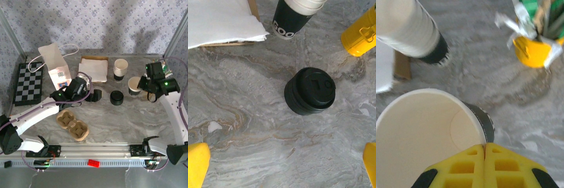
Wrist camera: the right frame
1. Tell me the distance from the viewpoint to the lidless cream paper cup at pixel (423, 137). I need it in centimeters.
15.1
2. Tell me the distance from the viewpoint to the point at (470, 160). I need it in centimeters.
7.1
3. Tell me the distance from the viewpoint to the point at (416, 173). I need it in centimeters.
13.5
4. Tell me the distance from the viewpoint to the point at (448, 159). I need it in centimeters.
7.3
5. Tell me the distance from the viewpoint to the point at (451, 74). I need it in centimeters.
38.1
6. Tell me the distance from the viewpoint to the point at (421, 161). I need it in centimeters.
14.3
